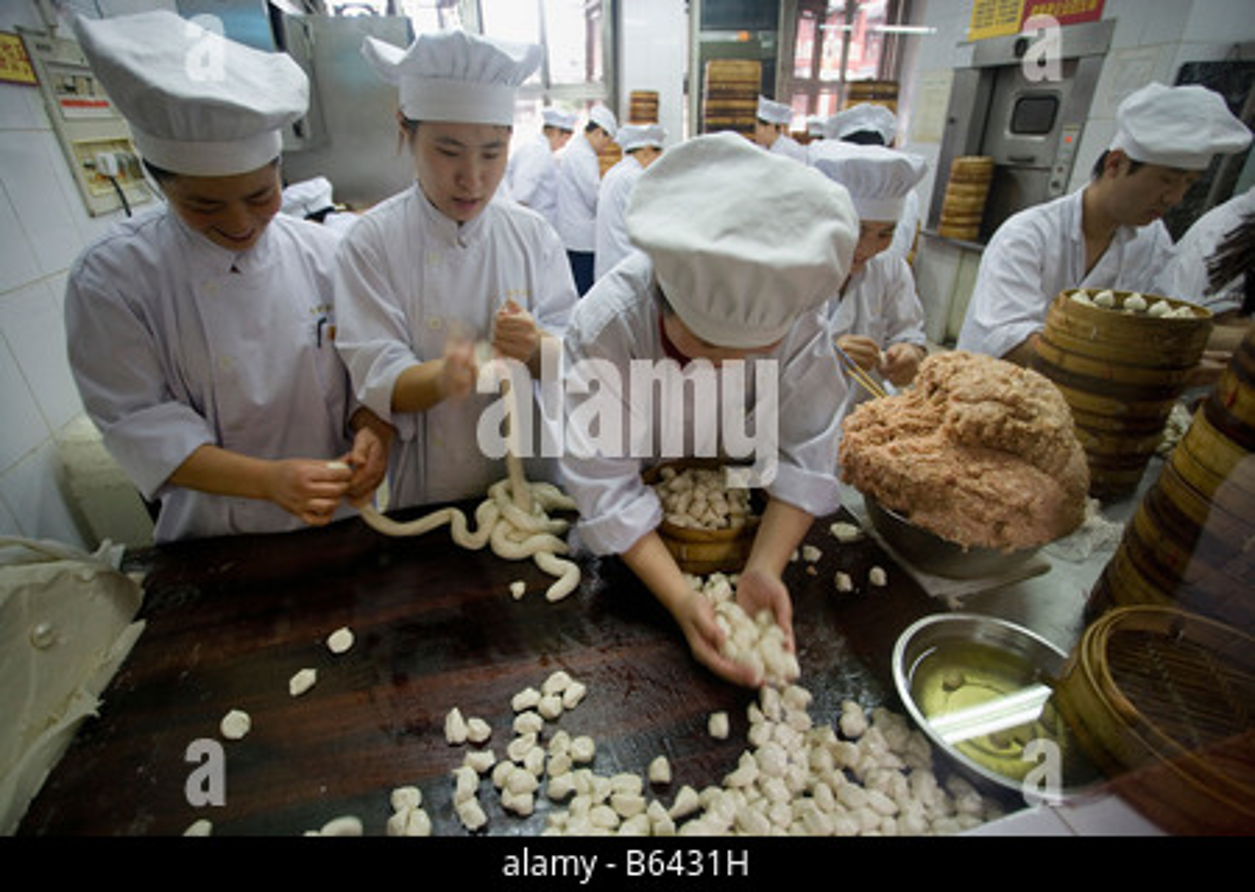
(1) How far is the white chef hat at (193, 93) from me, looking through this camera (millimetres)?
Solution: 848 mm.
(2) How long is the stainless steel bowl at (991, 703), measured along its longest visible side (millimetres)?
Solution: 264 mm.
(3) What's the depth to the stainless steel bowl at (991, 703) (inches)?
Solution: 30.4 in.
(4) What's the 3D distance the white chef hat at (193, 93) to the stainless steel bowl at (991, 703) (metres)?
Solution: 1.191 m.
